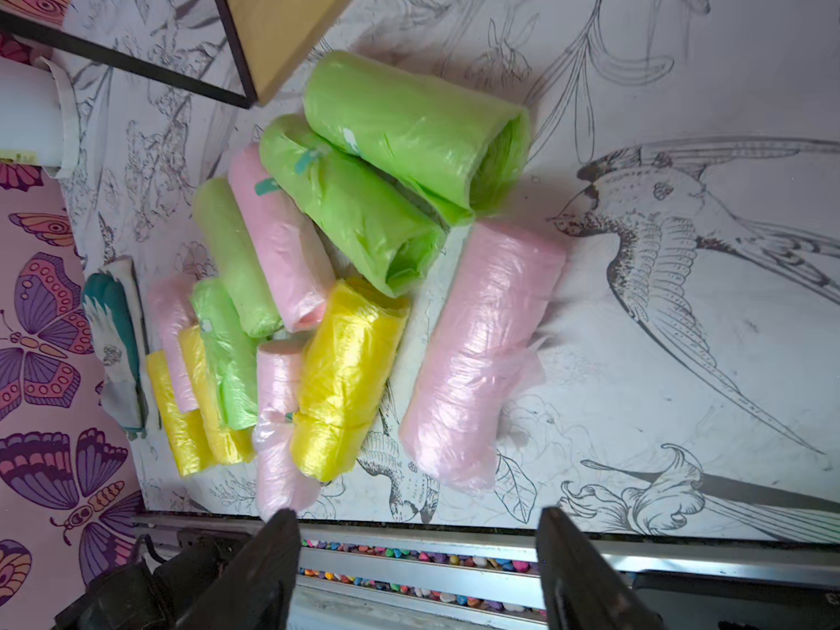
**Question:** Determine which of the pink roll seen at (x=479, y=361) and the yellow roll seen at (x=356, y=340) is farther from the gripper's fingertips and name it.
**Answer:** yellow roll

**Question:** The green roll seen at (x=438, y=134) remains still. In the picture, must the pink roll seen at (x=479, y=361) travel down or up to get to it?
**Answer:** up

